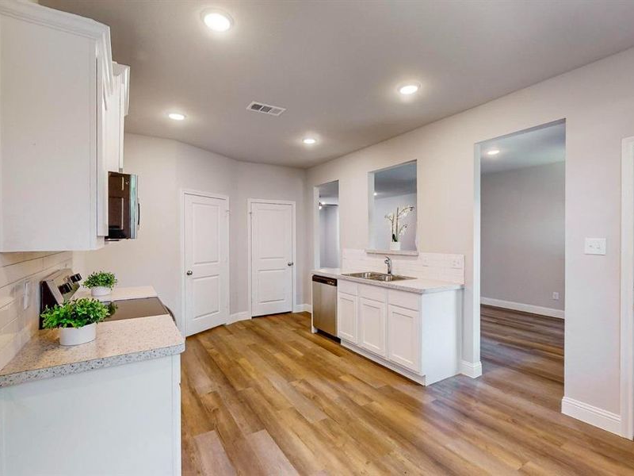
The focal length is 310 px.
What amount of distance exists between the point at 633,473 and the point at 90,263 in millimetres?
4853

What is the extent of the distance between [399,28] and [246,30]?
0.93 m

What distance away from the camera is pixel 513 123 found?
274cm

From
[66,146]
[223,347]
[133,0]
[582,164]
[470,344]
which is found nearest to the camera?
[66,146]

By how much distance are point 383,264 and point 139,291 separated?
2.79 m

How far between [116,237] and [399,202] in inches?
328

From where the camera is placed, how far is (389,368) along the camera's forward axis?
3.23m

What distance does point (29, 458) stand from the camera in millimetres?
1142

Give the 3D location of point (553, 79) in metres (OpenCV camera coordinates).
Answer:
(1.86, -1.24, 2.47)

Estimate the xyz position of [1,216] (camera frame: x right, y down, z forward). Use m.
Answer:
(-1.14, -0.08, 1.13)

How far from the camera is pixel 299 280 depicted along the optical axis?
228 inches

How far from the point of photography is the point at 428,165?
350cm

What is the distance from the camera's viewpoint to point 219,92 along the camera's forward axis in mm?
2722

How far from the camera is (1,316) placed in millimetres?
1155

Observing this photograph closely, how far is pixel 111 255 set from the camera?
12.1ft

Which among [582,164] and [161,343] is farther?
[582,164]

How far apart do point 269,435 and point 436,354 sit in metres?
1.68

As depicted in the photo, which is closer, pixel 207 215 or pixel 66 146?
pixel 66 146

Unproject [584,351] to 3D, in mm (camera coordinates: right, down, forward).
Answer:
(1982, 843, 2324)

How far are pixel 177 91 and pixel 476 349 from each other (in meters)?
3.67

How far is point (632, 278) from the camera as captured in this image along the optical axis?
210 centimetres

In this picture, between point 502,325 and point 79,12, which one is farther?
point 502,325

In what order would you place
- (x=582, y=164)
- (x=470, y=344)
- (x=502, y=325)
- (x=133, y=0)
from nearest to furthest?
1. (x=133, y=0)
2. (x=582, y=164)
3. (x=470, y=344)
4. (x=502, y=325)
